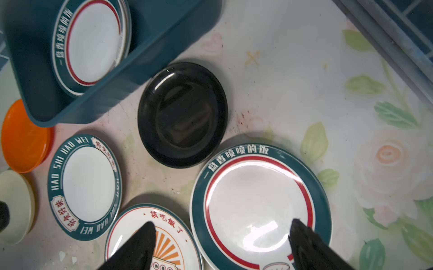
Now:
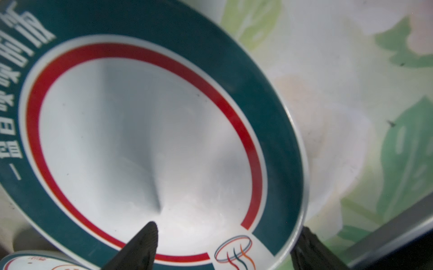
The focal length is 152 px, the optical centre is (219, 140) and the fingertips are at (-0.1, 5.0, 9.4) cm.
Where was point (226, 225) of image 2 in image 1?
[277, 254]
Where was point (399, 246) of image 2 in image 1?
out of view
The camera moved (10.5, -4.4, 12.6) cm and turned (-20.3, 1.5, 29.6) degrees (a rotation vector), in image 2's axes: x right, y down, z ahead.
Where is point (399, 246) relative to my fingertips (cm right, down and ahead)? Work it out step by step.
Match in image 1: out of view, so can't triangulate
Depth by eye ≈ 9.7 cm
Right of the camera ≈ 11.5 cm
Down from the camera ≈ 6.3 cm
Offset = (right, down, depth) - fingertips = (11.5, 6.3, 9.7) - (-0.1, 5.0, 9.4) = (11.6, 1.3, 0.3) cm
Between the fingers? no
